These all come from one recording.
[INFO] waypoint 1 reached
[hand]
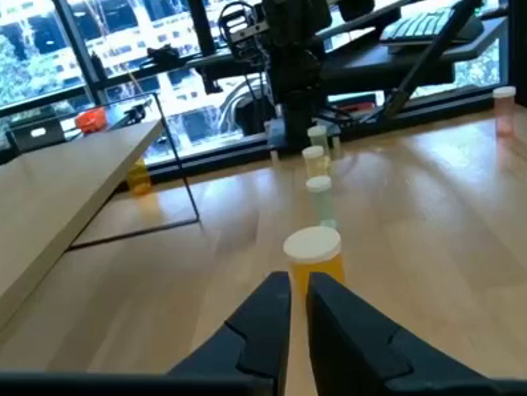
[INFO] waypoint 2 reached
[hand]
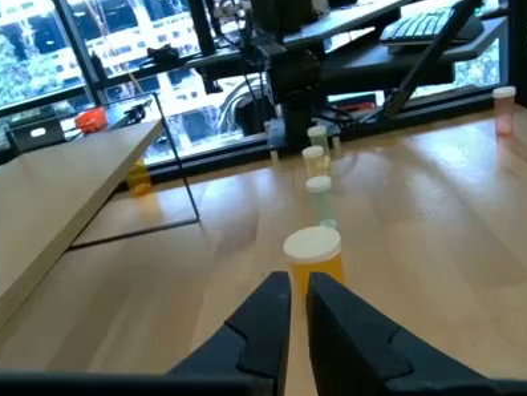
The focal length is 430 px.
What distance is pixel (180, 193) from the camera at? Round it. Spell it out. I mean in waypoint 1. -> Twenty-eight inches
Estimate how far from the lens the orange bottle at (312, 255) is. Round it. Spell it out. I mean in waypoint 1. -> Thirteen inches
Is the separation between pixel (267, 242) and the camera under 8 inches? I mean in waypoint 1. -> No
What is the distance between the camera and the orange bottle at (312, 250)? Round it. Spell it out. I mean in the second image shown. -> Fourteen inches
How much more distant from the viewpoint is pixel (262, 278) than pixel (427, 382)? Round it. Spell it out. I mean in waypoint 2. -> Fourteen inches
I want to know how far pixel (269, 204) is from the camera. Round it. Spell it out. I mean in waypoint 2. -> Twenty-two inches
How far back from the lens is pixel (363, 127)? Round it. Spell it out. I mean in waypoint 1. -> Twenty-nine inches
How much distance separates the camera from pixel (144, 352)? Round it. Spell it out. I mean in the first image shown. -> Fourteen inches
